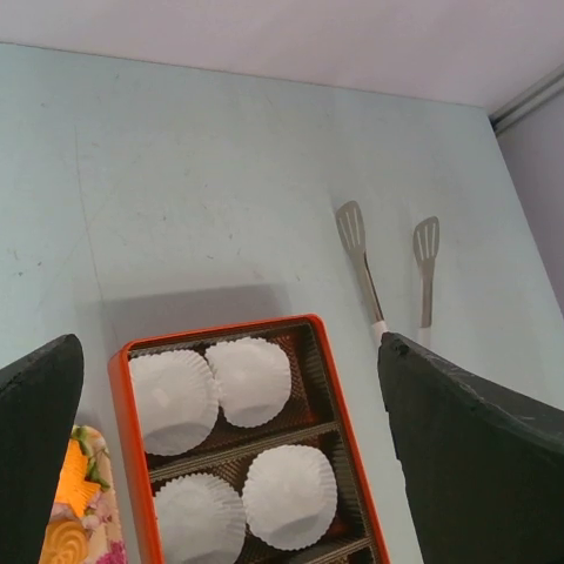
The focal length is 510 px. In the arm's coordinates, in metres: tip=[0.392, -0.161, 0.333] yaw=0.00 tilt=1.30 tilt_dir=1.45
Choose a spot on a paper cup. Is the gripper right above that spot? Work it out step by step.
Paper cup: at (289, 488)
Where the gripper would land: (80, 438)
Offset right in the picture ≈ 0.194 m
Offset up in the picture ≈ -0.038 m
Picture right, in the arm's axes = (cos(yaw), sin(yaw)) = (cos(0.00), sin(0.00)) = (1.000, 0.000)
Picture up, in the arm's axes = (-sin(yaw), cos(yaw)) = (0.000, 1.000)
Move = offset right · picture right + offset up · picture up = 0.194 · (1.000, 0.000) + (-0.038) · (0.000, 1.000) = (0.194, -0.038) m
New position = tip + move = (0.392, -0.161) + (0.194, -0.038) = (0.586, -0.199) m
Length of the move = √(0.194² + (-0.038)²) = 0.198 m
Lined up (within 0.02 m)? 0.198 ≥ 0.02, so no
